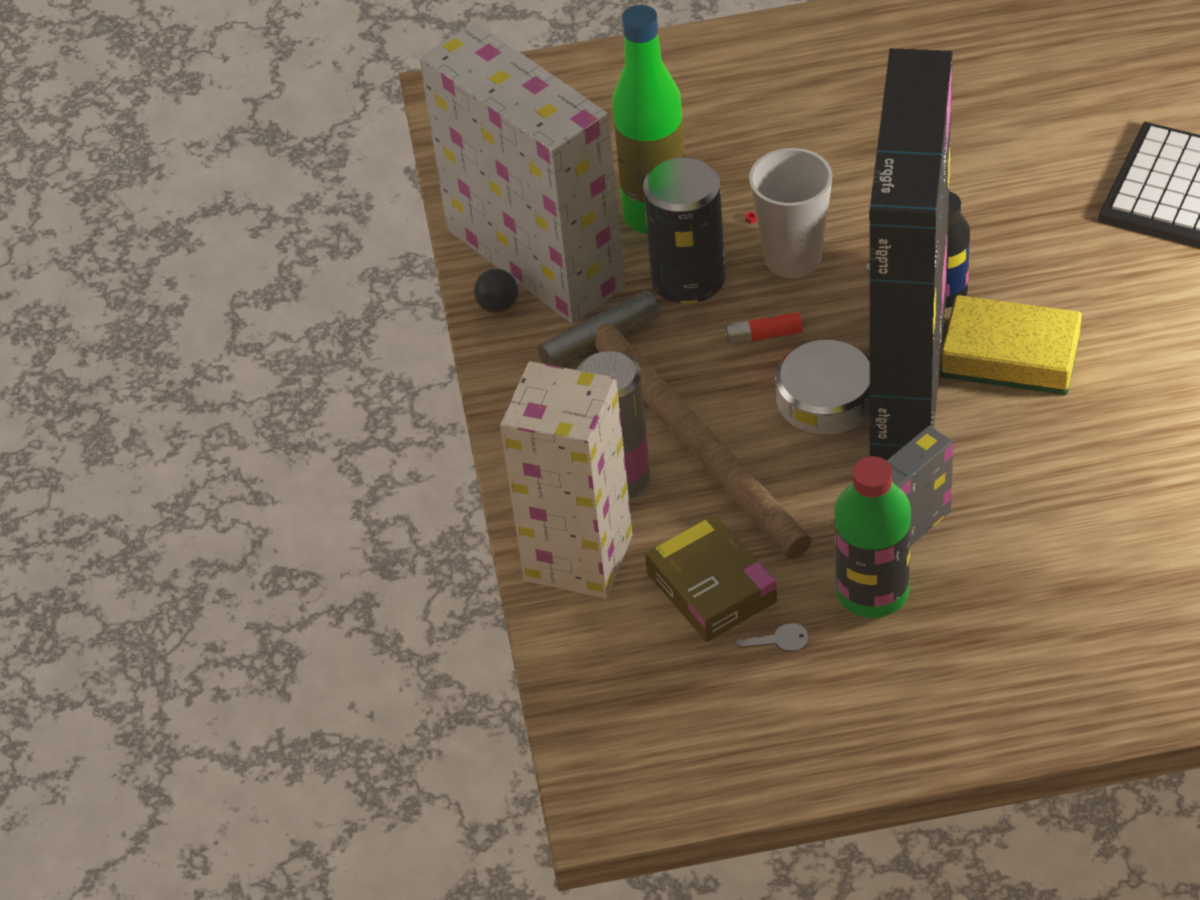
1. Measure the cup for me, longest side.
11 cm end to end.
2. Calculate the distance from the cup @ (x=791, y=209) to the box @ (x=567, y=478).
approx 39 cm
3. I'm wondering whether the cup is less wide than 15 cm. True or false?
true
